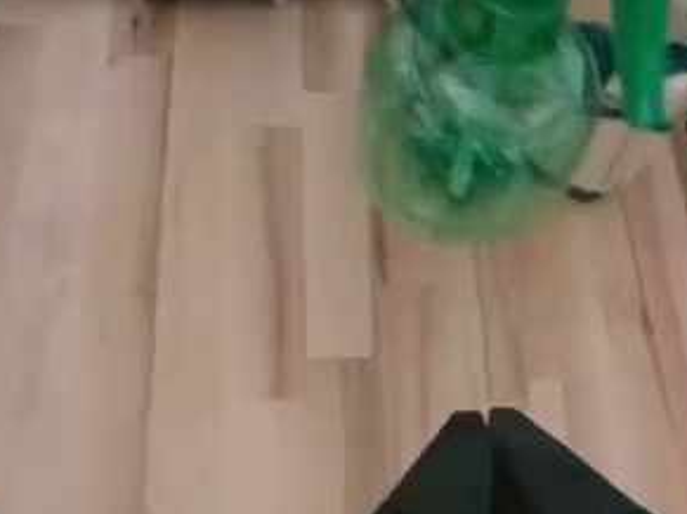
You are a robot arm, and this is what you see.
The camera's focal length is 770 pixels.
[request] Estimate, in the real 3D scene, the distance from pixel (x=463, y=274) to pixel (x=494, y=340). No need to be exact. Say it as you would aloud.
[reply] five centimetres
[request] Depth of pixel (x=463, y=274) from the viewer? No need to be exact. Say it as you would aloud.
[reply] fifty-one centimetres
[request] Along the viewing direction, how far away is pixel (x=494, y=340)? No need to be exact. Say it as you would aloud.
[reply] forty-nine centimetres
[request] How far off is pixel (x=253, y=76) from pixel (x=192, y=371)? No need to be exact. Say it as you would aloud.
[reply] twenty-three centimetres
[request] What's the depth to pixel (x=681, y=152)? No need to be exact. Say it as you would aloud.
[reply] fifty-seven centimetres
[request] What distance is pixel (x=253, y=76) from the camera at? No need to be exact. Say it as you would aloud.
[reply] fifty-eight centimetres
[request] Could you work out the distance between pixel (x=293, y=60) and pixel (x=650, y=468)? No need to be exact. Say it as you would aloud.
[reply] thirty-eight centimetres
